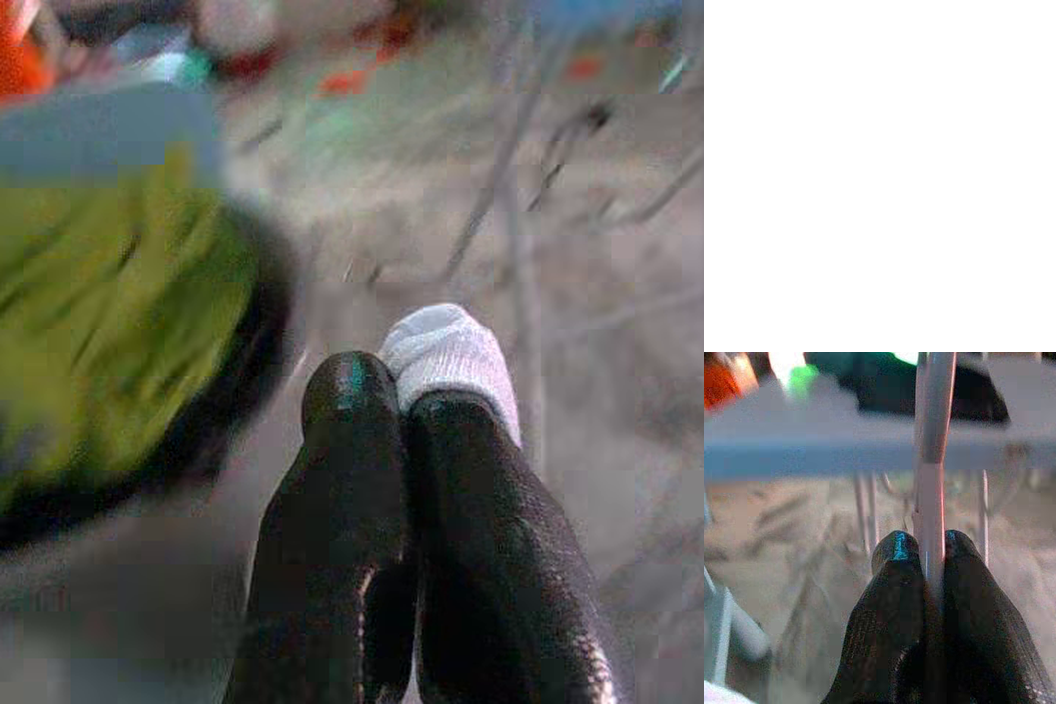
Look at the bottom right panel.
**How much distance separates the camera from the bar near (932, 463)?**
Roughly 8.5 centimeters from the viewpoint.

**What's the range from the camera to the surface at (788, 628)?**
Roughly 99.1 centimeters.

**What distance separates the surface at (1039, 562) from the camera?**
I'd estimate 115.7 centimeters.

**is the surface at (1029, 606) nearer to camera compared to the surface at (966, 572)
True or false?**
False.

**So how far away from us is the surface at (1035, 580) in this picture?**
Roughly 108.4 centimeters.

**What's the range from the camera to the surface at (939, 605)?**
Roughly 7.0 centimeters.

